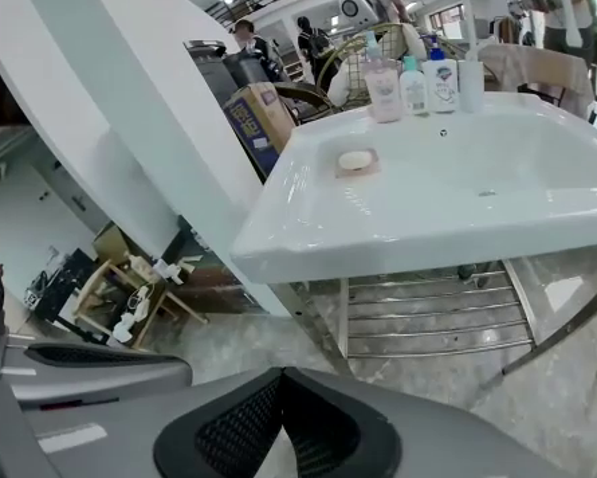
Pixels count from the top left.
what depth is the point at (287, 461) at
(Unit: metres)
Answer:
0.531 metres
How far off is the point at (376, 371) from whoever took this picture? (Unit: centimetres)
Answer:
72.5 centimetres
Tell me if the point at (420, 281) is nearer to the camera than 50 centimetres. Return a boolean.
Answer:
False
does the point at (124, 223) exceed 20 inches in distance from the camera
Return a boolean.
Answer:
True
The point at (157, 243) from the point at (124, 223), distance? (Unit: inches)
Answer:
11.0 inches
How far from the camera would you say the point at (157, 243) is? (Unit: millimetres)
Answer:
1300 millimetres
